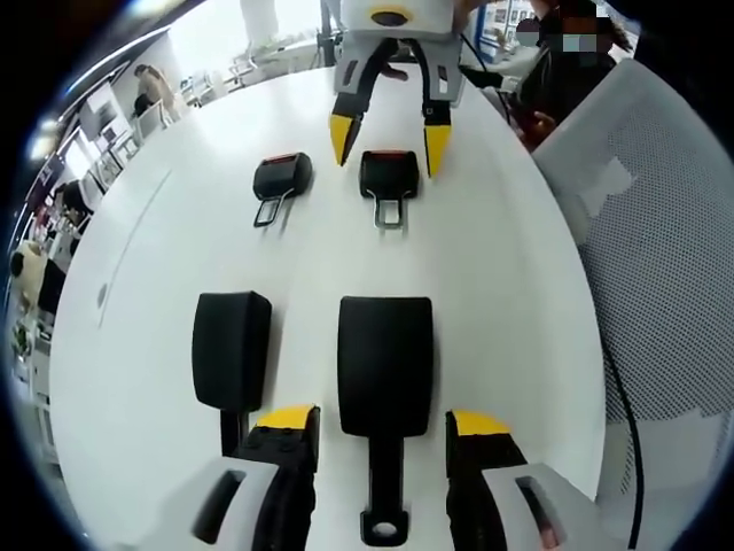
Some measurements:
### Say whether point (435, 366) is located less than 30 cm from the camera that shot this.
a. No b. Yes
b. Yes

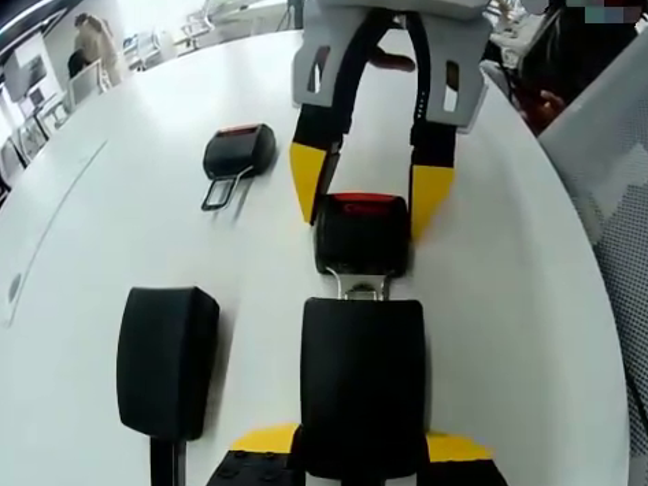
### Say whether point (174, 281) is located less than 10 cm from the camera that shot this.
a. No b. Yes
a. No

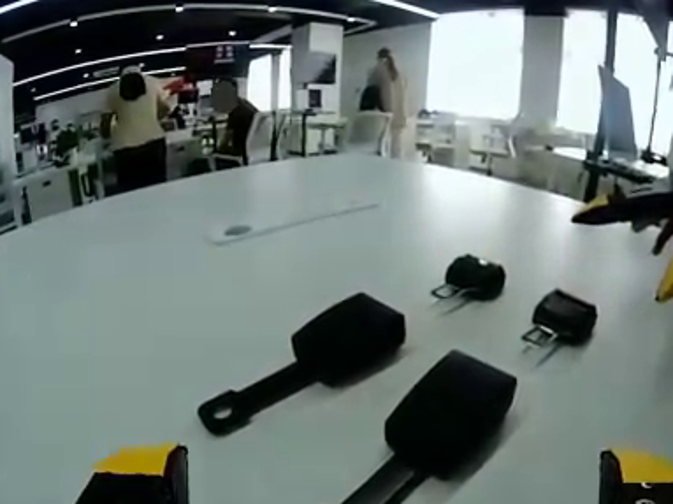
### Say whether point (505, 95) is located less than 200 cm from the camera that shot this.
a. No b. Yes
a. No

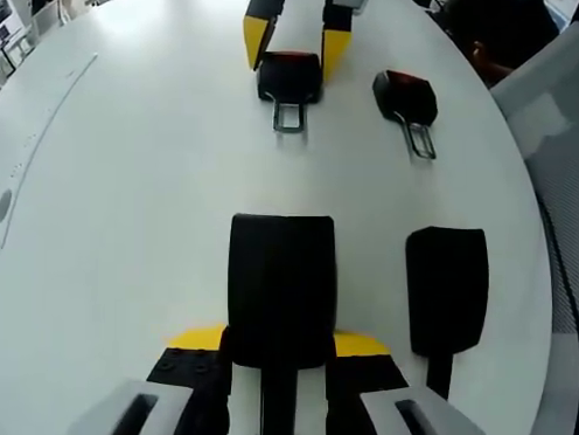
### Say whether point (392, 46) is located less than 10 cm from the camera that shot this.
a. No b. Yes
a. No

